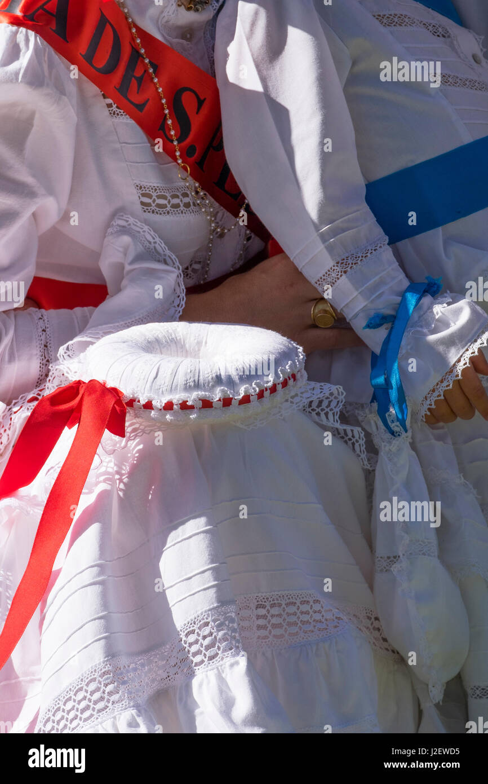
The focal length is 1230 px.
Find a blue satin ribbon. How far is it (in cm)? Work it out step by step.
Location: (390, 354)
Edges: (387, 430), (411, 283)
Span in pixels = √((411 - 387)² + (430 - 283)²) = 149 px
Actual span ≈ 15.0 cm
Distance from the camera = focal length × actual span / span in pixels = 1230 × 15.0 / 149 = 123.8 cm
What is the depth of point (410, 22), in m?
1.410
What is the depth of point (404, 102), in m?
1.341
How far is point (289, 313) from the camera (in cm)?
138.2
